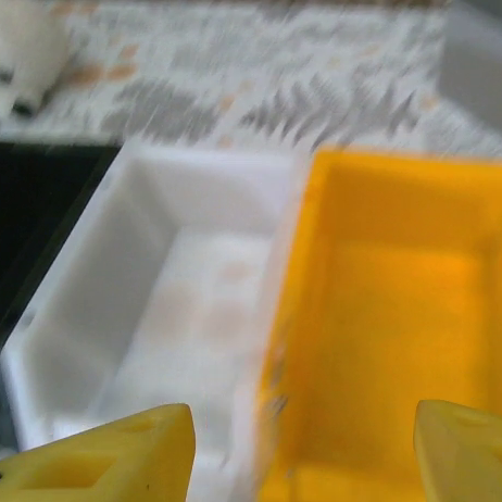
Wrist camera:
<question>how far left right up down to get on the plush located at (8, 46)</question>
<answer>Move 25.7 cm to the left and 8.7 cm up to align with the plush located at (8, 46).</answer>
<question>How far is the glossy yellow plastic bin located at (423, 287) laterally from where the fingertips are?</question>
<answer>Something like 7.8 cm to the right.</answer>
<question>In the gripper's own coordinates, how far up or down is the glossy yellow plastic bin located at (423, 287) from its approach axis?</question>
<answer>The up/down offset of the glossy yellow plastic bin located at (423, 287) from the tool axis, in gripper coordinates, is 5.6 cm down.</answer>
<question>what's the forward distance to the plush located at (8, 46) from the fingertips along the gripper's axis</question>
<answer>The plush located at (8, 46) is 34.9 cm ahead.</answer>
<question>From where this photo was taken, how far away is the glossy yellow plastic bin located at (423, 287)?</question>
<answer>Roughly 26.7 cm from the viewpoint.</answer>
